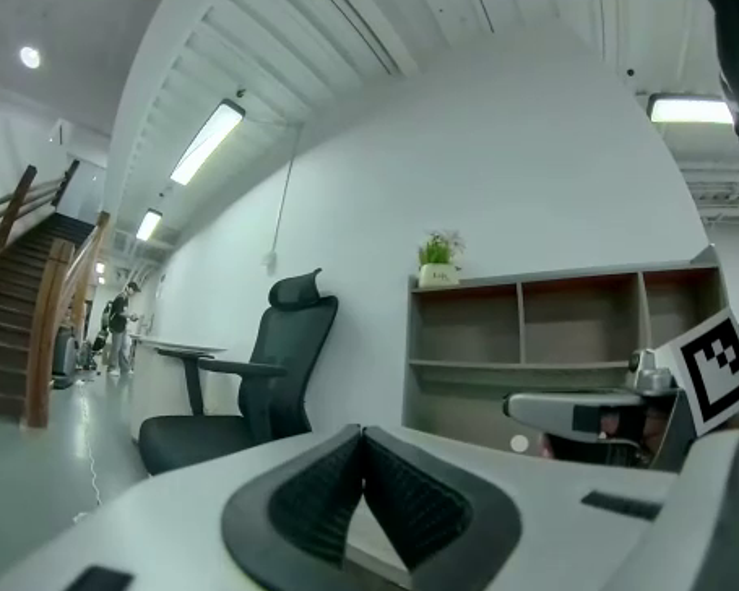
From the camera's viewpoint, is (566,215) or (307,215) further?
(307,215)

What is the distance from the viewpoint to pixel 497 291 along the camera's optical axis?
0.67 m

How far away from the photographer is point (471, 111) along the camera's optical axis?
0.99 meters

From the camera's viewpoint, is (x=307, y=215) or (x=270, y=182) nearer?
(x=307, y=215)

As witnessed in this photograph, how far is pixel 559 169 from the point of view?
70.8cm

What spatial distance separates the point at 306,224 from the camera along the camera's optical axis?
141.8cm

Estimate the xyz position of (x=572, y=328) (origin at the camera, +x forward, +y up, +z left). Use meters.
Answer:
(0.582, -0.088, -0.578)

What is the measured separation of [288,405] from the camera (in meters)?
0.79

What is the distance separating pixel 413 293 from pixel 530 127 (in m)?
0.87

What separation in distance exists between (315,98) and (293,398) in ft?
7.24

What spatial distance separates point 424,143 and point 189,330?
2.56m

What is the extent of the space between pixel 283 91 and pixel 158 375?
85.69 inches

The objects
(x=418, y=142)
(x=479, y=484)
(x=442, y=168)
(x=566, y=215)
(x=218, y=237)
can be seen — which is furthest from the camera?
(x=218, y=237)

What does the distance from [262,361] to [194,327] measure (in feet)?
5.24

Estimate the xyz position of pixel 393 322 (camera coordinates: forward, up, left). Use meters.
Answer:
(0.915, -0.101, -0.092)

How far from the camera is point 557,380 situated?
560mm

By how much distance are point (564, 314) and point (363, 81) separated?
207.6cm

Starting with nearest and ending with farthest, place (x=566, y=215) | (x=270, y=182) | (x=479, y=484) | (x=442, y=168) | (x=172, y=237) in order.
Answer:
(x=479, y=484)
(x=566, y=215)
(x=442, y=168)
(x=270, y=182)
(x=172, y=237)

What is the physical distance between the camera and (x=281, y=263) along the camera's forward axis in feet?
4.75

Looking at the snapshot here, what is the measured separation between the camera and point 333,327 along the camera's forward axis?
3.523 ft

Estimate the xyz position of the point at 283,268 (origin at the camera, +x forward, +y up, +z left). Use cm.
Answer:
(142.2, 16.5, 51.6)

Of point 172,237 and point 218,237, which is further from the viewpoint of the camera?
point 172,237

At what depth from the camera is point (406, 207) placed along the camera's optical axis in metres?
1.04
